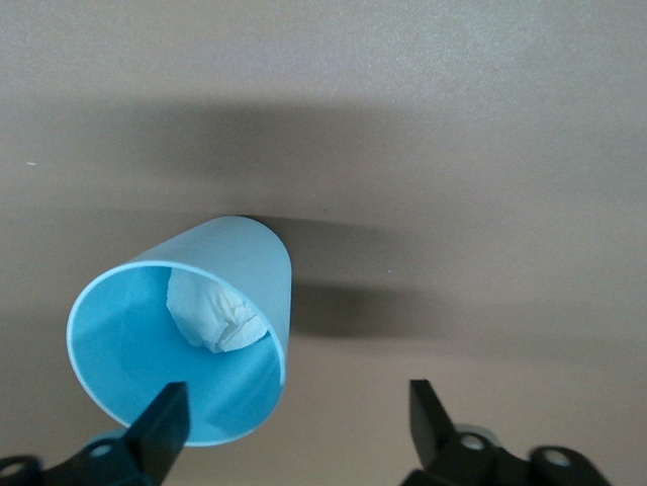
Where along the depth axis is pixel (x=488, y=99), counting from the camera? 17.1 cm or so.
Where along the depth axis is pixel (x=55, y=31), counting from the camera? 17.3 cm or so.
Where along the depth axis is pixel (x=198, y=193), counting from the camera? 19.7 cm or so.
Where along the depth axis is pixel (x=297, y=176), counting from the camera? 19.0 cm or so.
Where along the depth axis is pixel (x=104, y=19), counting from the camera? 17.0 cm or so.
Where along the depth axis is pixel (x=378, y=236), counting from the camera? 19.8 cm or so.
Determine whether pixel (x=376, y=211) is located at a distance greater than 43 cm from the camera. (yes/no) no
